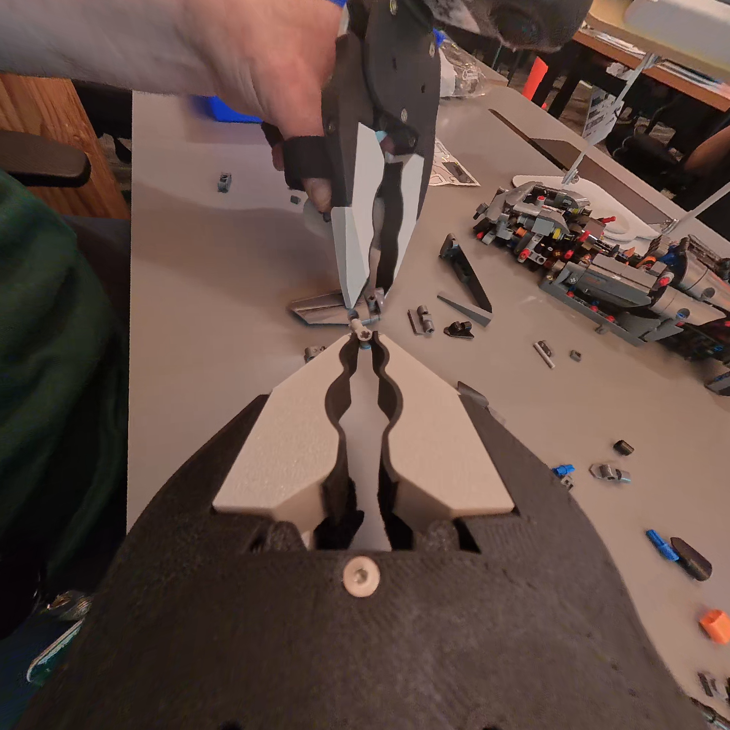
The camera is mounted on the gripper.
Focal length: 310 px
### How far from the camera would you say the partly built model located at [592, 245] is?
0.284 m

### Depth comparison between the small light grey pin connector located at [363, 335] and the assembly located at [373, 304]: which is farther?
The assembly

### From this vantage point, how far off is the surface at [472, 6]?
0.137 m

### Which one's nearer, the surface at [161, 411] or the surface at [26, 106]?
The surface at [161, 411]

